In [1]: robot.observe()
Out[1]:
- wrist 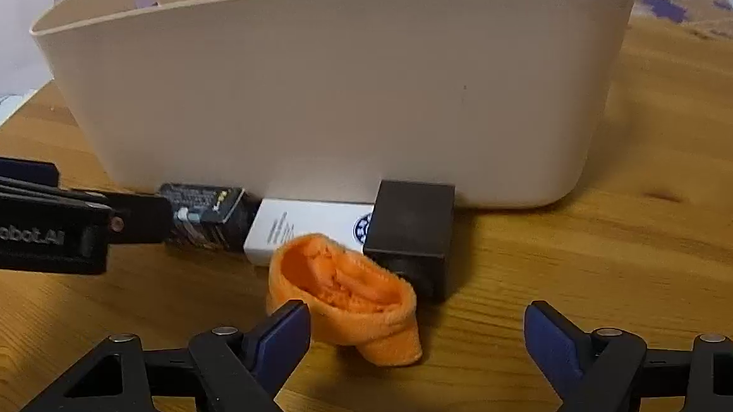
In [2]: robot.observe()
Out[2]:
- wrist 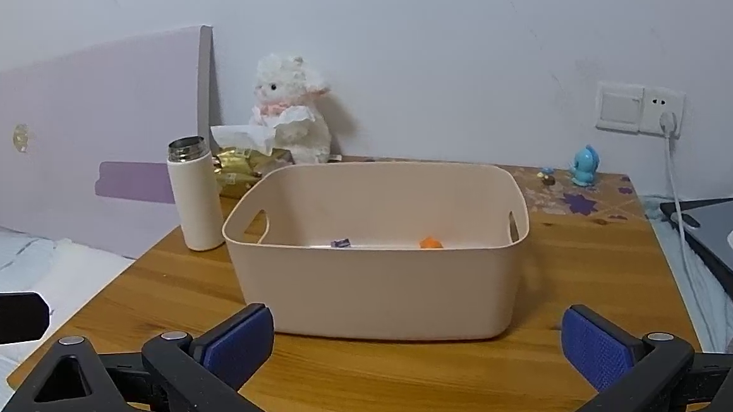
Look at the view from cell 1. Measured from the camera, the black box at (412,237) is 181 mm away.
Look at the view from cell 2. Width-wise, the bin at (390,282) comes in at 262 mm.
